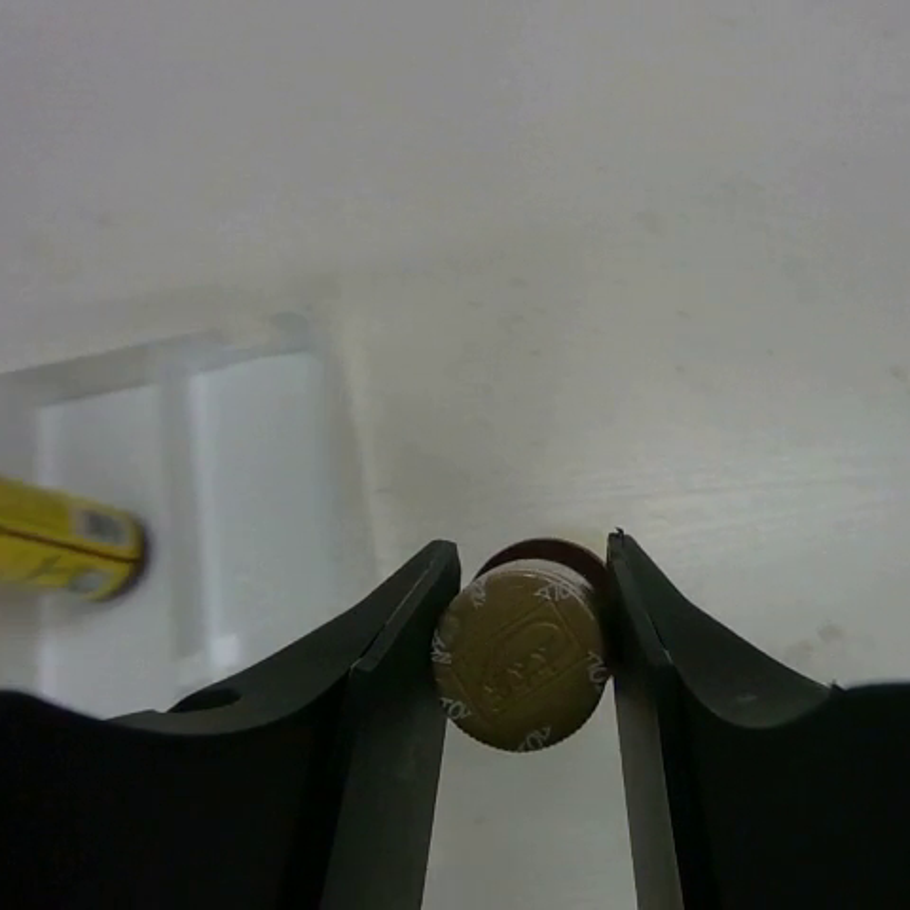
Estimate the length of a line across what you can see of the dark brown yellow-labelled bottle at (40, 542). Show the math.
Real size ≈ 3.8 cm
Edge pixels: (31, 584), (52, 492)
Size in pixels = sqrt((52 - 31)^2 + (584 - 492)^2) = 94 px
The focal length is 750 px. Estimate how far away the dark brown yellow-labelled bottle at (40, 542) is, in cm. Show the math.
Depth = focal length * real size / size in pixels = 750 * 3.8 / 94 = 30.3 cm
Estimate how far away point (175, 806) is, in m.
0.05
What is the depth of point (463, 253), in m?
0.38
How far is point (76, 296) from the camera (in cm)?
38.8
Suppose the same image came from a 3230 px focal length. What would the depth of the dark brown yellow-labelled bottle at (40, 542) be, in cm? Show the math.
Depth = focal length * real size / size in pixels = 3230 * 3.8 / 94 = 130.6 cm
